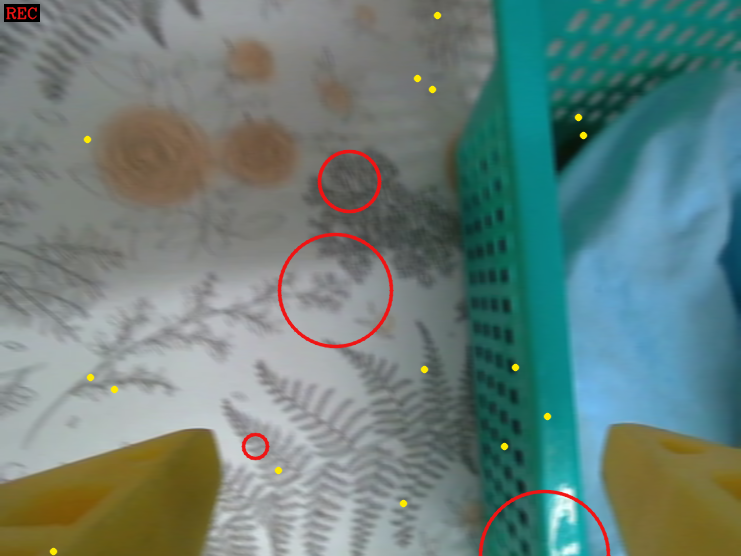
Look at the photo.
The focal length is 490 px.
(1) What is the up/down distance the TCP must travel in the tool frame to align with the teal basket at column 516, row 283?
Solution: 14 millimetres up
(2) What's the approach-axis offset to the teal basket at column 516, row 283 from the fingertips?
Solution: 43 millimetres
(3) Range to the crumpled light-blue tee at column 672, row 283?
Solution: 164 millimetres
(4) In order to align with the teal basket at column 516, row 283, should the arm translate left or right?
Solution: right
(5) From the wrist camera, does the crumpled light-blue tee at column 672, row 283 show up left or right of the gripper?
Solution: right
